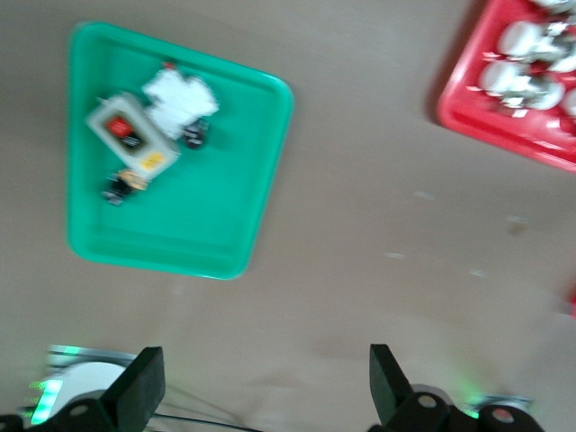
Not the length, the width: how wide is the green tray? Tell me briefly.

Edge to edge, the green tray spans 10.6 in.

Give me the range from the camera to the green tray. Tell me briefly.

The distance between the lens and the green tray is 22.0 in.

